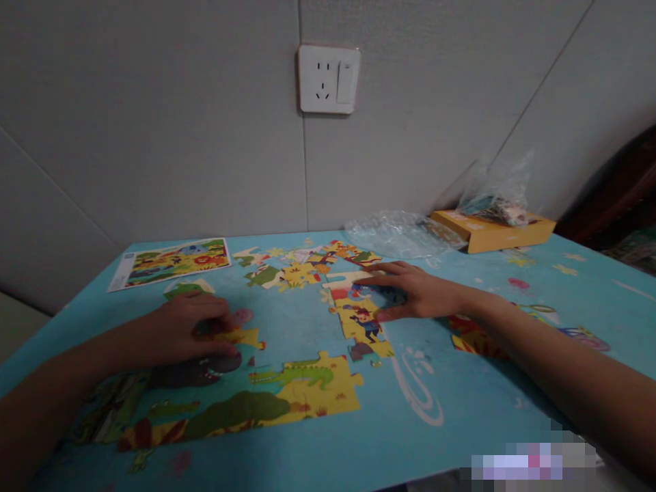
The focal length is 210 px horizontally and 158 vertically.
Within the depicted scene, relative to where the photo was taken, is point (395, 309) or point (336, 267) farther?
point (336, 267)

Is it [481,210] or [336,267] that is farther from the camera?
[481,210]

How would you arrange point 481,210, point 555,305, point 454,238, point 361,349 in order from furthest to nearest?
point 481,210 → point 454,238 → point 555,305 → point 361,349

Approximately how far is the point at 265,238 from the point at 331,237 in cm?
15.1

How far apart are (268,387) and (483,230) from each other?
0.488m

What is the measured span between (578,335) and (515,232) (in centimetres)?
25.5

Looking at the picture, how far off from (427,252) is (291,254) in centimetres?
26.8

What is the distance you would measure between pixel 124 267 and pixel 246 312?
27.2 cm

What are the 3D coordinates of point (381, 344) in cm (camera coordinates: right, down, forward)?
(6.5, 16.0, 26.1)

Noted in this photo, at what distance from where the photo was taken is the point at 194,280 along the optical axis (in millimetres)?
353

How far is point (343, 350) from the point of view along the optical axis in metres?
0.253

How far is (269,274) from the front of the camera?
366mm

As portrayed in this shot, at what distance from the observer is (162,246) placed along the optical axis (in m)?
0.444

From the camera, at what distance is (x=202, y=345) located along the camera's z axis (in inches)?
8.94

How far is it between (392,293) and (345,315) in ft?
0.301

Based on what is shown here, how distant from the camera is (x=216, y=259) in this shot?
0.399 meters

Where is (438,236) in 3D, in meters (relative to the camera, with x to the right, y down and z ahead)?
(0.230, -0.026, 0.442)

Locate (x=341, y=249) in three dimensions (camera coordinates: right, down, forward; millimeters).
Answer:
(28, 11, 438)

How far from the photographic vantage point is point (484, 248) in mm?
442

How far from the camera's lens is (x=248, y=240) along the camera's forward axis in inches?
18.63

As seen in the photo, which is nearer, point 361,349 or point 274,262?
point 361,349

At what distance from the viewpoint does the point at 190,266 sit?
0.379m

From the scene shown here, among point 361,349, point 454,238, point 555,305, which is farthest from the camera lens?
point 454,238
